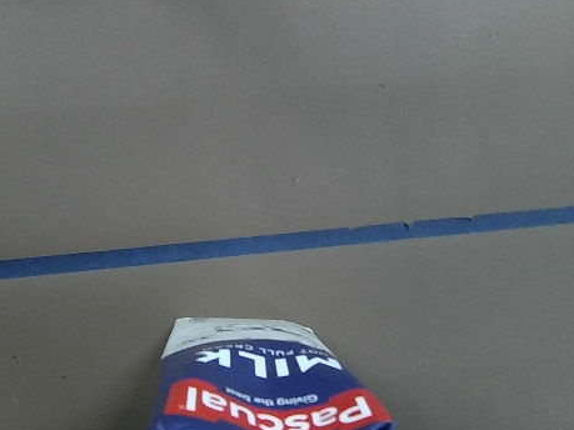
Roughly how far is the spot at pixel x=44, y=249 from the spot at pixel x=513, y=269 in the actual scene? Answer in a sentence.

The distance is about 25.6 centimeters.

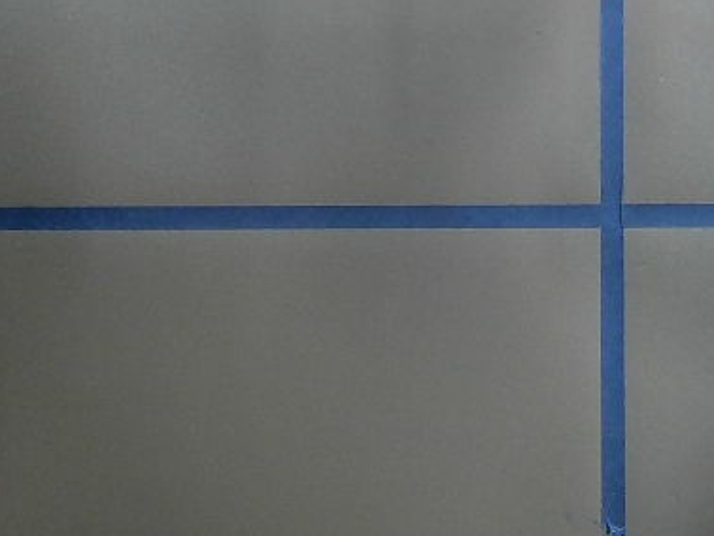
Roughly how far is the spot at pixel x=431, y=521 from the spot at pixel x=354, y=480 in the actual scene? Answer in a sentence.

The distance is about 3.7 centimeters.

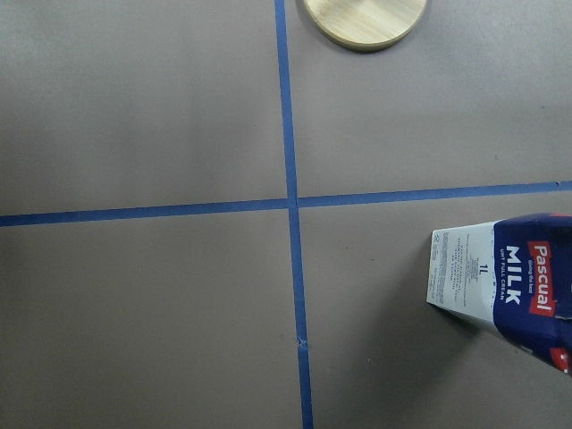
Roughly how far is the spot at pixel x=354, y=185 from the spot at pixel x=103, y=81 in the actual scene? Answer in a sentence.

The distance is about 26.3 centimeters.

